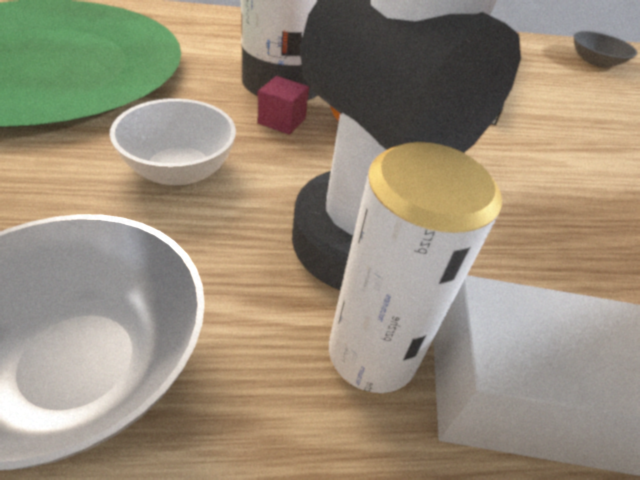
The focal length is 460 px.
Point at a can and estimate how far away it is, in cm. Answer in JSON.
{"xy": [408, 260], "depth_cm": 17.9}
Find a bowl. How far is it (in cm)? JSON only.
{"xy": [173, 140], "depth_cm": 38.9}
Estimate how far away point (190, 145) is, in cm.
39.1
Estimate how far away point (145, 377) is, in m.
0.242
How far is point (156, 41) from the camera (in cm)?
50.3
